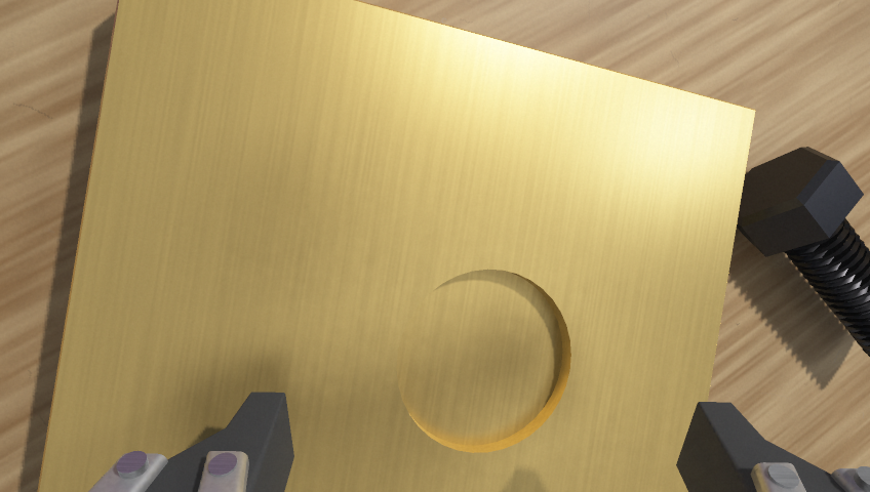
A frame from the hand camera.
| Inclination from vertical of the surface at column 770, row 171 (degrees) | 0 |
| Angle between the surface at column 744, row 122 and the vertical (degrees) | 90 |
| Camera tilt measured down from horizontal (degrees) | 75 |
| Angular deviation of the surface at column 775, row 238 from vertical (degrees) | 30 |
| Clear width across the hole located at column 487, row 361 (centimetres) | 5 |
